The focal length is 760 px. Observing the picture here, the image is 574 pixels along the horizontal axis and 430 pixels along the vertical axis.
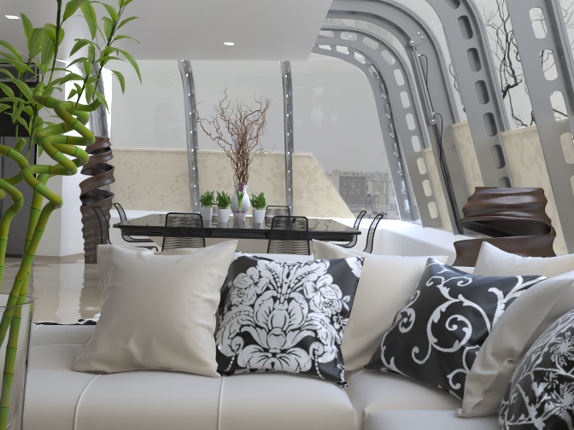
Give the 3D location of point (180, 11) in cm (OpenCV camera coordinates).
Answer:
(-106, -203, 755)

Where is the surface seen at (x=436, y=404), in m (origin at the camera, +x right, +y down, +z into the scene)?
(0.51, 0.65, 2.57)

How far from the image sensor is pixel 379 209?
11855mm

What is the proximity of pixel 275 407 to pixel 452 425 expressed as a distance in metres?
0.60

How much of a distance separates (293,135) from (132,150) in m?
2.64

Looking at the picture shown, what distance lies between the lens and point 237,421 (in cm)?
251

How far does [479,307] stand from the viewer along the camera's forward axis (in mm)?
2671

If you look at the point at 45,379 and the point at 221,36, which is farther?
the point at 221,36

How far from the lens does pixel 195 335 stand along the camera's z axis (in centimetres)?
283

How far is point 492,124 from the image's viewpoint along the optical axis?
22.1 ft

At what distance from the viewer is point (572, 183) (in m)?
5.39

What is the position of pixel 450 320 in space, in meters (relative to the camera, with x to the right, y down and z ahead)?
(0.58, 0.37, 2.68)

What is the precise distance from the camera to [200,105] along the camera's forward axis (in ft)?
39.1

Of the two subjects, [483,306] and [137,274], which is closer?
[483,306]

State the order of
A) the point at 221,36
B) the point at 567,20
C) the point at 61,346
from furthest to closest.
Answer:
the point at 221,36 > the point at 567,20 > the point at 61,346

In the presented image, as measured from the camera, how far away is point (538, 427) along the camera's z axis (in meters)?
1.87

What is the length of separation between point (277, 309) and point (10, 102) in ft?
31.8

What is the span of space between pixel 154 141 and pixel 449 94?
5.74 metres

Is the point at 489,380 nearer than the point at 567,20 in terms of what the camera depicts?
Yes

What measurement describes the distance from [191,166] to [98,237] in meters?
1.95

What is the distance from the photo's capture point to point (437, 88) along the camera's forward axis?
26.5ft

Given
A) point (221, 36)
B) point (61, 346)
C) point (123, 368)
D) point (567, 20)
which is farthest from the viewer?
point (221, 36)

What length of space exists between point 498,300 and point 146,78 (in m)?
10.0
